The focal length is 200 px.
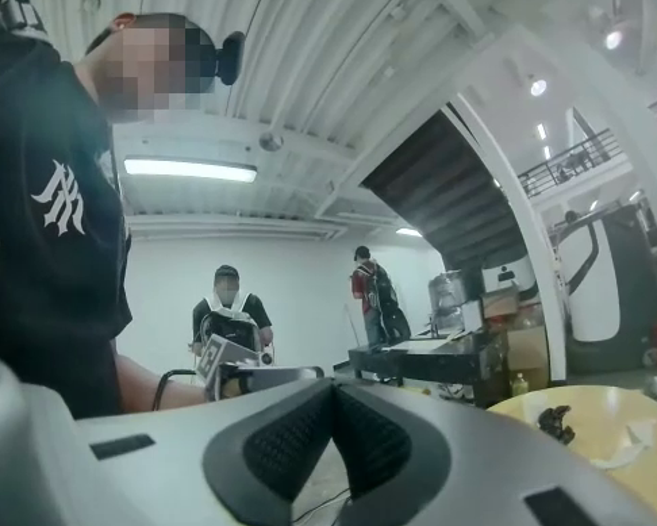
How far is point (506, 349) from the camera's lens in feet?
2.84

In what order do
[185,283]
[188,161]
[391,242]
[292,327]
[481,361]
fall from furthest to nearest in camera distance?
[391,242]
[292,327]
[185,283]
[188,161]
[481,361]

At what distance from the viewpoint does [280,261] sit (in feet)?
10.18

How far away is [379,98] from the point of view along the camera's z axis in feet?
5.15

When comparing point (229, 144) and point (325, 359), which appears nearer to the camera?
point (229, 144)

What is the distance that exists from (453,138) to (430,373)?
2.15m

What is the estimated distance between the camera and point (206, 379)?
0.687 feet

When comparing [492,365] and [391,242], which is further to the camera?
[391,242]

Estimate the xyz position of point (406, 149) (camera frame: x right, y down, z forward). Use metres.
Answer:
(0.827, -1.232, 2.009)

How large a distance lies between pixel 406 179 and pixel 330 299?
2.10 m

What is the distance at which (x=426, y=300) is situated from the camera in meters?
4.52

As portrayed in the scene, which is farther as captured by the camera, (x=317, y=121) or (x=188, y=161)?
(x=317, y=121)

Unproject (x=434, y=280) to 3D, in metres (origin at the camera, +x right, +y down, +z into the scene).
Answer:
(1.317, 0.203, 2.375)

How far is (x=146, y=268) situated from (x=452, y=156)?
3.84 metres

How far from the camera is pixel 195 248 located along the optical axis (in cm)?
255.4

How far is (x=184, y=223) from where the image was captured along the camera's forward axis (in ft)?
7.42

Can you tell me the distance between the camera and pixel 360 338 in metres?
3.27

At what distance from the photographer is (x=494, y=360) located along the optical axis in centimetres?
75.0

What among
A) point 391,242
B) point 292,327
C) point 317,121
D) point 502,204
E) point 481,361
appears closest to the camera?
point 481,361

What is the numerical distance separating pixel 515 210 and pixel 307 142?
1812 mm

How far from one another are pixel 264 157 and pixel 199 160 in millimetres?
723

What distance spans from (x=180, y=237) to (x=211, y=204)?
615 millimetres

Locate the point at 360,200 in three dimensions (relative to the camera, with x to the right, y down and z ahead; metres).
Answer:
(0.465, -0.921, 2.970)
